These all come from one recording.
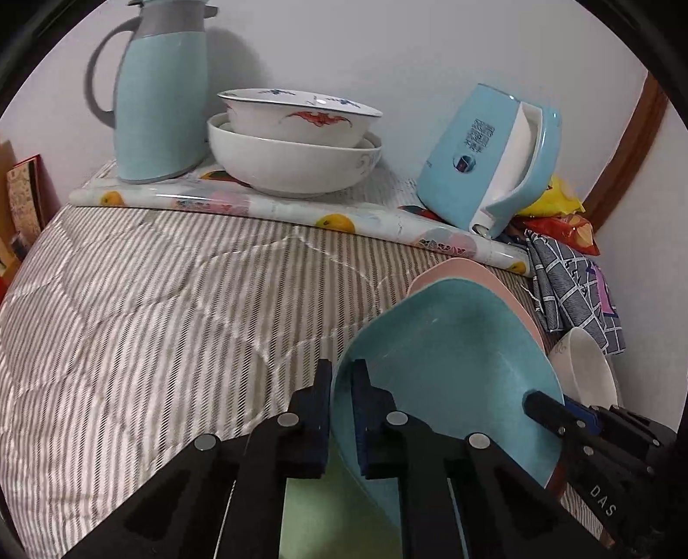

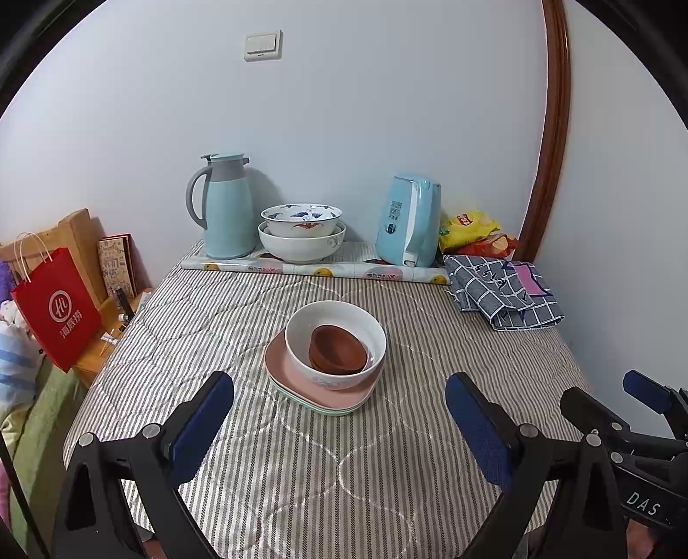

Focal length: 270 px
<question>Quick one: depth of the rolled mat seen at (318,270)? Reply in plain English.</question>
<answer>Estimated at 0.540 meters.</answer>
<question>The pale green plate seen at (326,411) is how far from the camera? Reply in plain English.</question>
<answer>I'd say 0.275 meters.</answer>
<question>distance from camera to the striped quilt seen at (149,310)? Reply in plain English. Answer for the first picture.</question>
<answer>The camera is 0.158 meters from the striped quilt seen at (149,310).</answer>
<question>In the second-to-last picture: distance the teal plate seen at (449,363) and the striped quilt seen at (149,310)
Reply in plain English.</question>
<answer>approx 0.214 meters</answer>
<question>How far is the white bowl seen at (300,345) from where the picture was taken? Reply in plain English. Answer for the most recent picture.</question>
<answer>I'd say 0.315 meters.</answer>
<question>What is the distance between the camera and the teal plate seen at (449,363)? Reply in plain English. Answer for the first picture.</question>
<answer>That's 0.157 meters.</answer>
